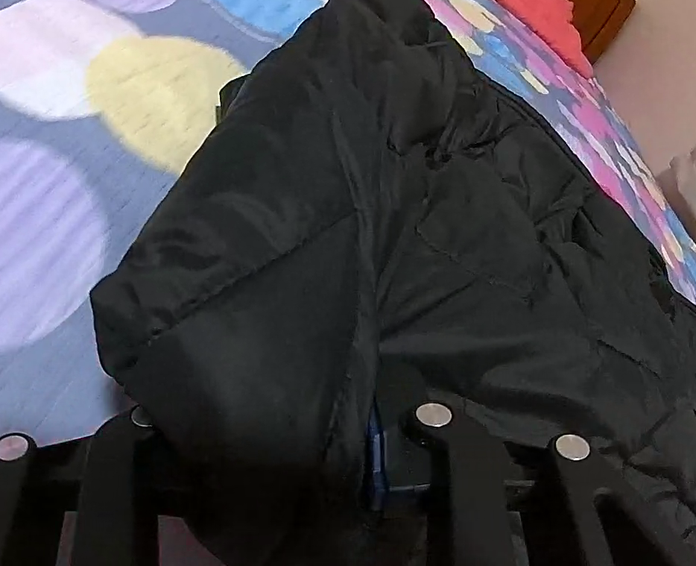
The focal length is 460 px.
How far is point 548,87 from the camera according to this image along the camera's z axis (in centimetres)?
68.7

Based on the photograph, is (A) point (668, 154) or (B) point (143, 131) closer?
(B) point (143, 131)

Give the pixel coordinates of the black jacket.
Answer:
(369, 197)

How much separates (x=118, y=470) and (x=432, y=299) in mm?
133

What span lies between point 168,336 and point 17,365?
0.200 ft

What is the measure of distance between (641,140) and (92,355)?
1.499 metres

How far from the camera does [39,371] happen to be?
0.351 feet

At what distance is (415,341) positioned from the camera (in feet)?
0.526

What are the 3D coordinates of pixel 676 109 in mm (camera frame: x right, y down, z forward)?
(1003, -460, 1041)

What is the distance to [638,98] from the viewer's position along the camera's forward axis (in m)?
1.225

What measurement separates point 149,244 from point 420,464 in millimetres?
74

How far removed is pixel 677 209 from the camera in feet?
2.989

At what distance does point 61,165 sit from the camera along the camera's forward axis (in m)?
0.137

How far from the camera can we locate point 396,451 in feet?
0.253

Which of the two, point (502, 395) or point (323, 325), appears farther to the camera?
point (502, 395)

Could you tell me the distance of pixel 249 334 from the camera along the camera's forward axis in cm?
9.0

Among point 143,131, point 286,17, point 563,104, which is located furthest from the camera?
point 563,104

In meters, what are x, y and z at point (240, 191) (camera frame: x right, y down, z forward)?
(-0.027, -0.023, 0.110)
